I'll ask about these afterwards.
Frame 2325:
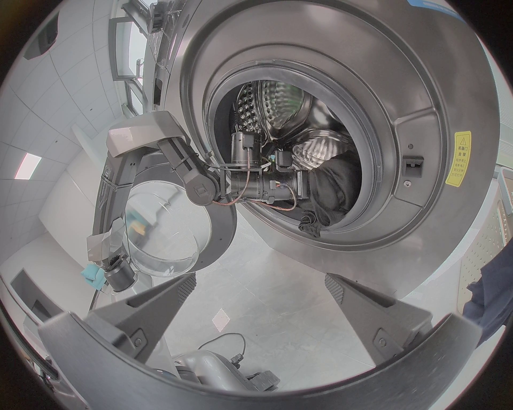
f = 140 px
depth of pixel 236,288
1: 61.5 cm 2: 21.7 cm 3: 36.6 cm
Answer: 1
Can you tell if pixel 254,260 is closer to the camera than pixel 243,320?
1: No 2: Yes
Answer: 1
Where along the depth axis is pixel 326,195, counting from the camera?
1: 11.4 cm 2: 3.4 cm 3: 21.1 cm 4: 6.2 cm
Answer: 3
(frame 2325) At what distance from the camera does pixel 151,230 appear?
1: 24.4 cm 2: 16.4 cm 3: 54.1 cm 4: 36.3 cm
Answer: 4
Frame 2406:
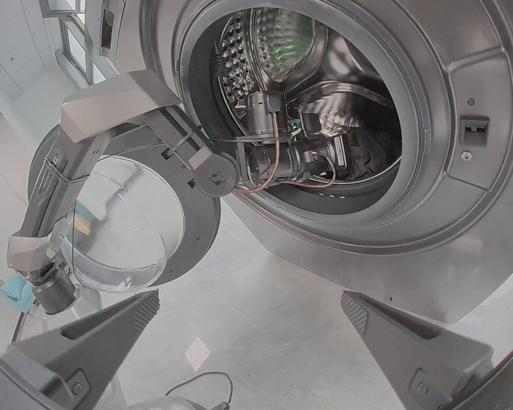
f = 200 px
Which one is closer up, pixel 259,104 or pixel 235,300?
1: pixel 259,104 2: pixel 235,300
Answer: 1
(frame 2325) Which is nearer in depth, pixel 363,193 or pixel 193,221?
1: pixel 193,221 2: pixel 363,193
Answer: 2
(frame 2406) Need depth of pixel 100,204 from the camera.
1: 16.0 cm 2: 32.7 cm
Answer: 2
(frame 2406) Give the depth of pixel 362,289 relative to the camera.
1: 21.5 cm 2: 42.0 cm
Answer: 2
